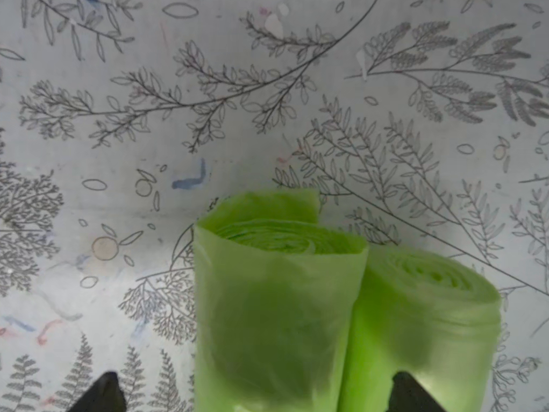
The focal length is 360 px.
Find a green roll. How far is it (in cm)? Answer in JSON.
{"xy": [279, 271], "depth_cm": 9.6}
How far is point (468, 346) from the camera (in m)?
0.112
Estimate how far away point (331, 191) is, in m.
0.147
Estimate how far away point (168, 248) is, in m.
0.139
